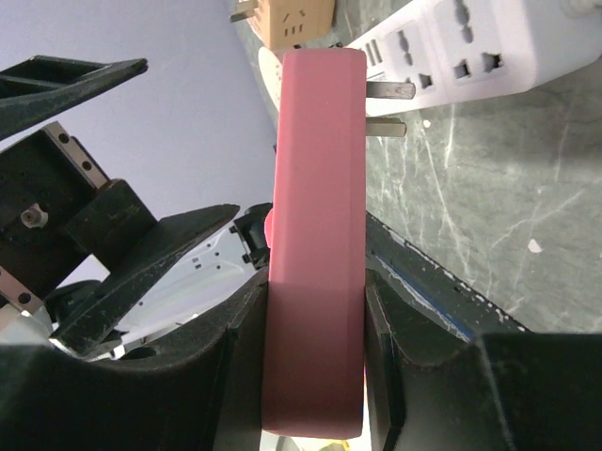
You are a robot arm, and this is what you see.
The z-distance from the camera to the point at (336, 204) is 12.8 cm.
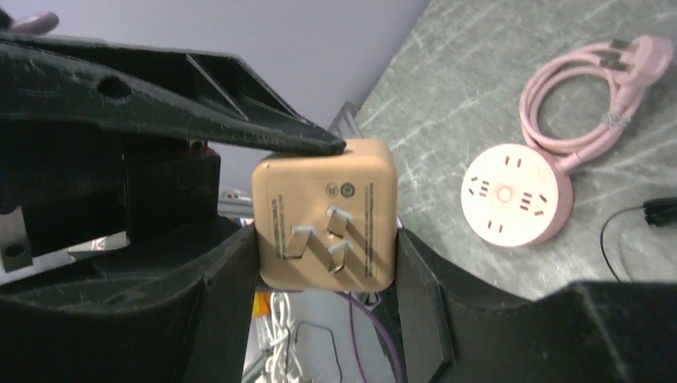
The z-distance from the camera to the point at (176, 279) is 8.7 cm.
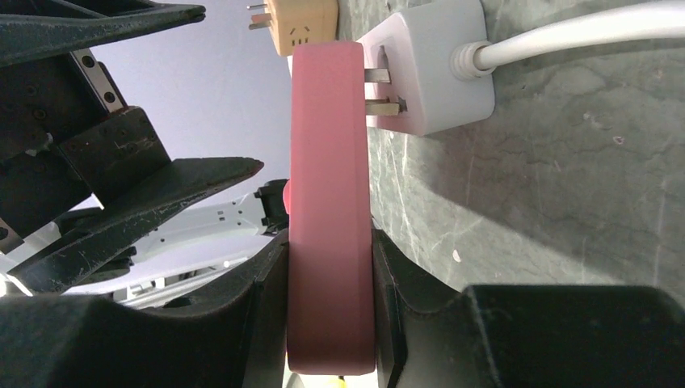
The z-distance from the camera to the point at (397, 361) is 7.2 cm.
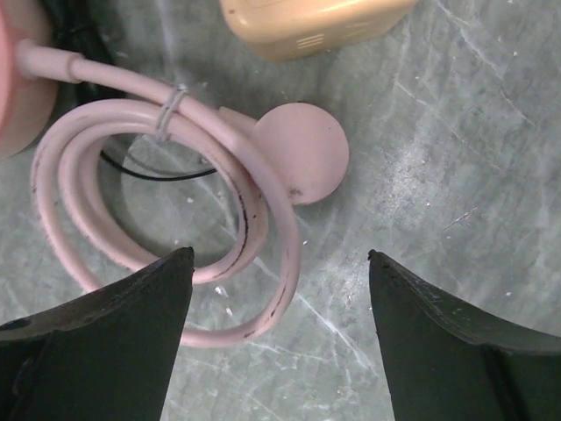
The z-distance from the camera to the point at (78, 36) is 14.8 cm.
